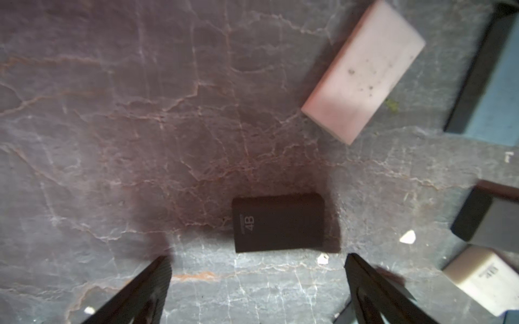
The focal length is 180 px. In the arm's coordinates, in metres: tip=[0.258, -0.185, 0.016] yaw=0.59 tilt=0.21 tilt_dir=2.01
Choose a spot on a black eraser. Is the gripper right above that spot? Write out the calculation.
Black eraser: pixel (277, 223)
Spot straight below the gripper: (257, 253)
Offset right in the image ≈ 0.009 m
Offset up in the image ≈ 0.024 m
Image right, in the arm's axes = (cos(yaw), sin(yaw)) = (cos(0.59), sin(0.59)) = (0.831, 0.556)
Image up, in the arm's axes = (-sin(yaw), cos(yaw)) = (-0.556, 0.831)
Move = offset right * image right + offset up * image up = 0.009 * (0.831, 0.556) + 0.024 * (-0.556, 0.831) = (-0.006, 0.025) m
Goal = tip + move = (0.258, -0.185) + (-0.006, 0.025) = (0.252, -0.160) m
Distance to move = sqrt((-0.006)^2 + 0.025^2) = 0.026 m
Lined up (within 0.02 m)? 0.026 >= 0.02, so no
